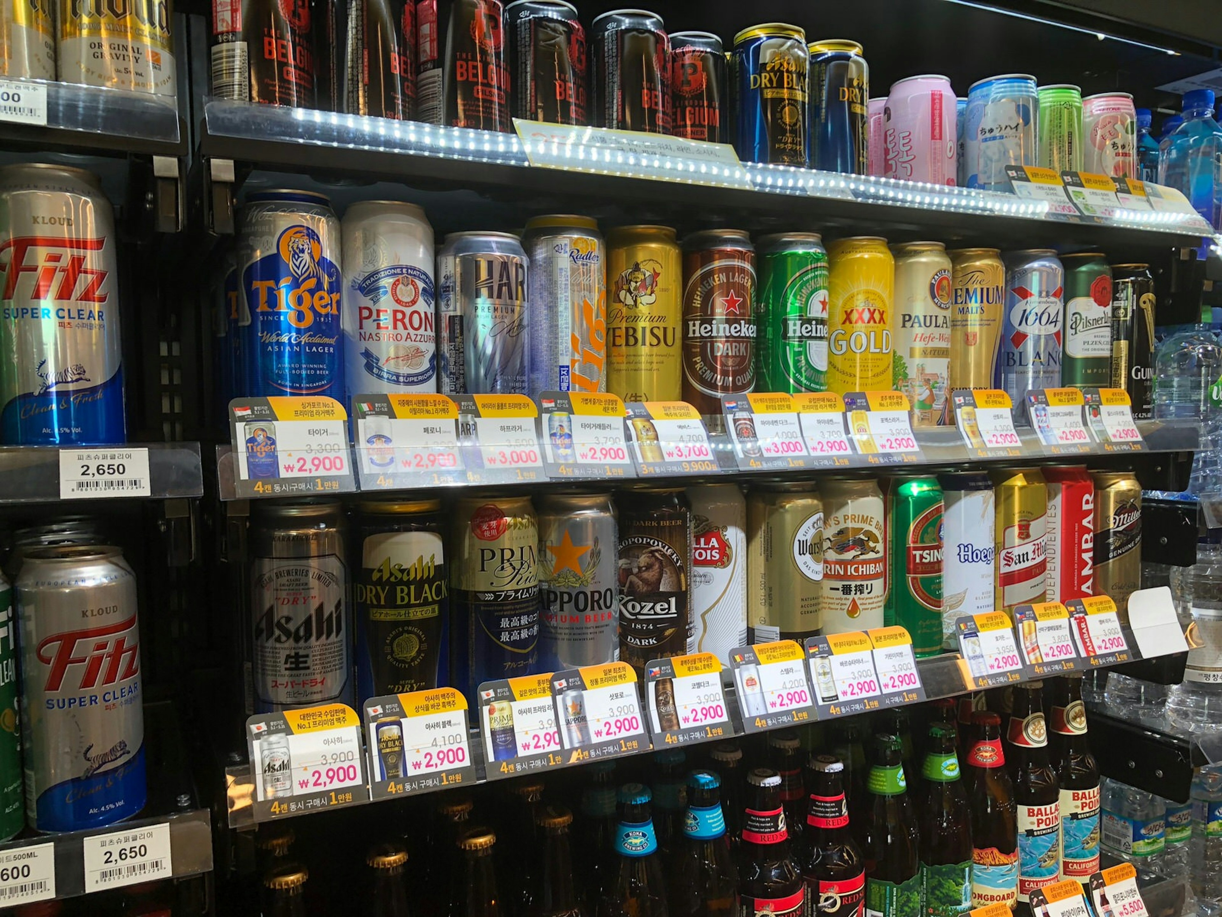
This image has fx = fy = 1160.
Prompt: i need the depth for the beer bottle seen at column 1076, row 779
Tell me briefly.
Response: 104 centimetres from the camera.

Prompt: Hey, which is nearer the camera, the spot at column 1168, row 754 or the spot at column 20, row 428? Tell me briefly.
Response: The closer one is the spot at column 20, row 428.

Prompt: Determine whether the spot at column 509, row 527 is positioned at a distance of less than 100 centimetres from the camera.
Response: yes

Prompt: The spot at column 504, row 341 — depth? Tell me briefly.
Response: It's 80 centimetres away.

